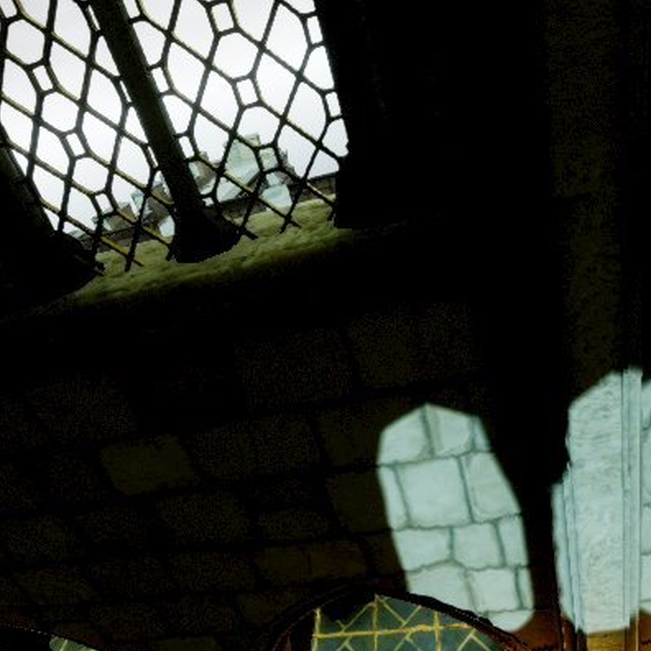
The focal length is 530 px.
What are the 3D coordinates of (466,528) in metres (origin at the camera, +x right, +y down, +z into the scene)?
(0.82, 1.19, 3.02)

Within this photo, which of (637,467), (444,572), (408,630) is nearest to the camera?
(637,467)

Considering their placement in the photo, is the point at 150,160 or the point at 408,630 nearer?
the point at 150,160

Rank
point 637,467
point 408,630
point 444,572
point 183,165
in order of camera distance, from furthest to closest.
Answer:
point 408,630 > point 444,572 > point 637,467 > point 183,165

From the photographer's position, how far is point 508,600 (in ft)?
10.8

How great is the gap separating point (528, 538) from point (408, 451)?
962 millimetres

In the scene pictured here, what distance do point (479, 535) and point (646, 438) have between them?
1074 millimetres

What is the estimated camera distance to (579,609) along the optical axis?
10.2 ft

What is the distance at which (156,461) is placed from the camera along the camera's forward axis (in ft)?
9.89

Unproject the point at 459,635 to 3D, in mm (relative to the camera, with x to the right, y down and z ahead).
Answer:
(1972, 4567, 7556)

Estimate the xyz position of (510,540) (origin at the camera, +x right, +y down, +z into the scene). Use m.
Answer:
(1.09, 1.26, 3.03)

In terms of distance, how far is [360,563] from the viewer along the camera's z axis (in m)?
3.26

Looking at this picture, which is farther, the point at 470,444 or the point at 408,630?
the point at 408,630

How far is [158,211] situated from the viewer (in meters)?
26.4

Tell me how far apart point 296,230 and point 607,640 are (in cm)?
311

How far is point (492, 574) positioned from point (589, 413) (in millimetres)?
1426

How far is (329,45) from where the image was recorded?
6.90 ft

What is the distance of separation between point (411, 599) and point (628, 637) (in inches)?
53.5

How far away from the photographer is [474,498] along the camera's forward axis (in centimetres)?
290

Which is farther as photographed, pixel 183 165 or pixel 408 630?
pixel 408 630

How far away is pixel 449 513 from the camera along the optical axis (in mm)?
2965

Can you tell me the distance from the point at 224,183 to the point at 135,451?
97.7 feet

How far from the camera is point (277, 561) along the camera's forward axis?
3.34 metres
